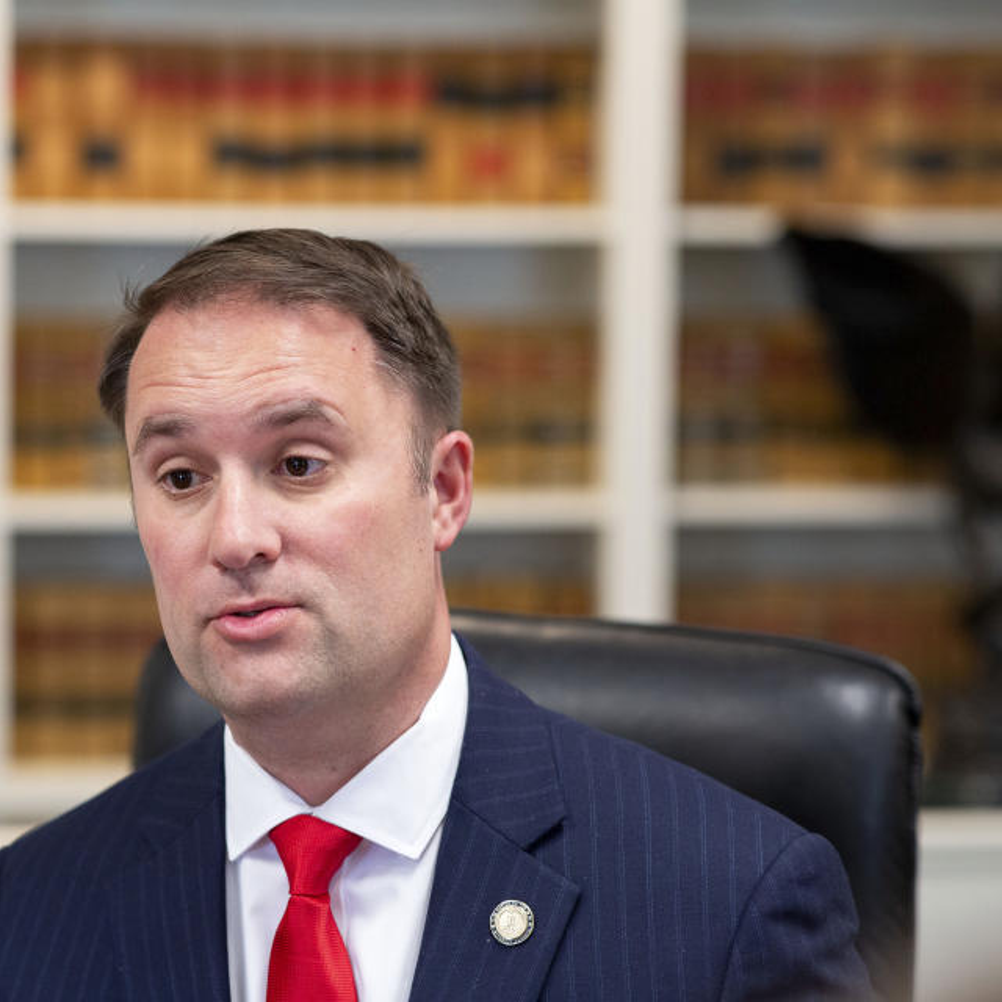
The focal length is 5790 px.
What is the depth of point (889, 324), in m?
4.652
